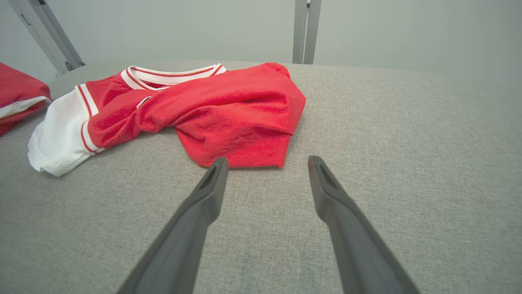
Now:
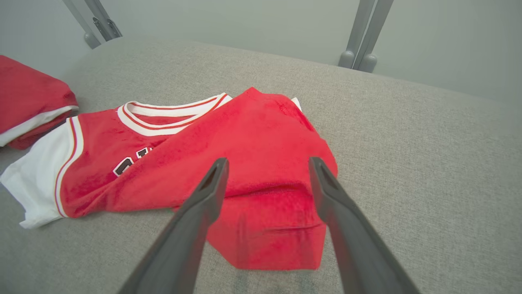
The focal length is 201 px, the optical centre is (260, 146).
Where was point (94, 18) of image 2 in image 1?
[66, 62]
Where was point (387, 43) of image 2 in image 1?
[322, 53]
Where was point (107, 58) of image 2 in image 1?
[80, 73]
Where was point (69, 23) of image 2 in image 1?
[42, 63]
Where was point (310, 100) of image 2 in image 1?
hidden
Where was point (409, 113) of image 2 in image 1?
[334, 76]
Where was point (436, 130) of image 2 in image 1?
[355, 82]
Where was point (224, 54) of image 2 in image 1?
[186, 60]
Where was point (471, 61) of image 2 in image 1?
[389, 57]
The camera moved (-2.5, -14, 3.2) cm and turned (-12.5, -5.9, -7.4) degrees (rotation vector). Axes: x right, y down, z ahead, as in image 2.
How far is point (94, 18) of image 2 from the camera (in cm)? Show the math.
In image 1: (66, 62)
Lens distortion: too large to triangulate
Depth ≈ 77.2 cm
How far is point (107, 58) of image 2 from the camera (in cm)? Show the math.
In image 1: (80, 73)
Lens distortion: too large to triangulate
Depth ≈ 42.9 cm
